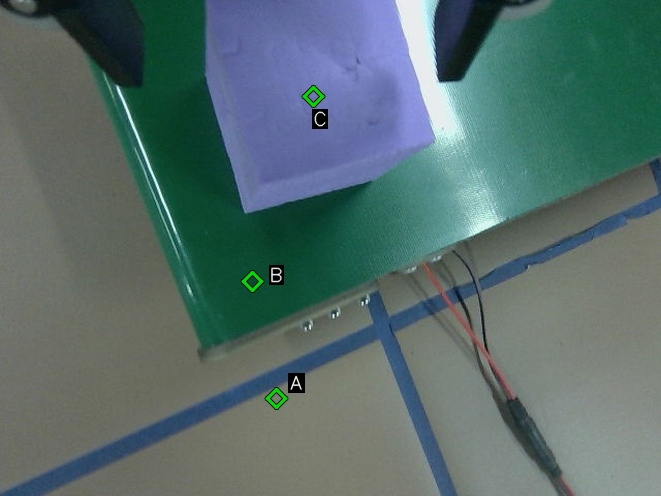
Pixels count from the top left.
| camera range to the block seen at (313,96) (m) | 0.15 |
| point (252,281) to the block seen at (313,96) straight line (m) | 0.09 |
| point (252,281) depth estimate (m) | 0.20 |
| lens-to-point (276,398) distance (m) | 0.27 |
